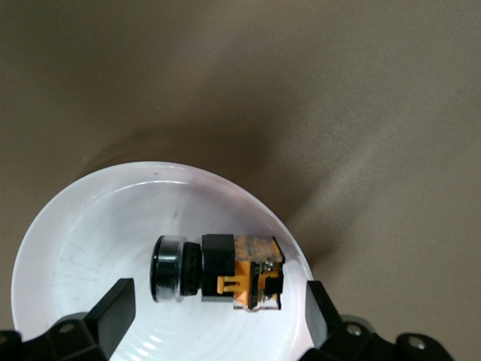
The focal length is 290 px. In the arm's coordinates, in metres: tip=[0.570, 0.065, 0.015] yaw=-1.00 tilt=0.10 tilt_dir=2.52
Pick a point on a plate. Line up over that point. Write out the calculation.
Plate: pixel (92, 238)
Going straight down, the gripper lands at: (223, 287)
Gap right in the image ≈ -0.086 m
Gap up in the image ≈ 0.020 m
Image right, in the arm's axes = (cos(yaw), sin(yaw)) = (cos(-1.00), sin(-1.00)) = (0.540, -0.841)
Image up, in the arm's axes = (-sin(yaw), cos(yaw)) = (0.841, 0.540)
Move = gap right × image right + gap up × image up = -0.086 × (0.540, -0.841) + 0.020 × (0.841, 0.540) = (-0.030, 0.083) m
New position = tip + move = (0.570, 0.065) + (-0.030, 0.083) = (0.540, 0.148) m
Length of the move = √((-0.030)² + 0.083²) = 0.088 m
Lined up before the move (within 0.02 m)? 0.088 ≥ 0.02, so no
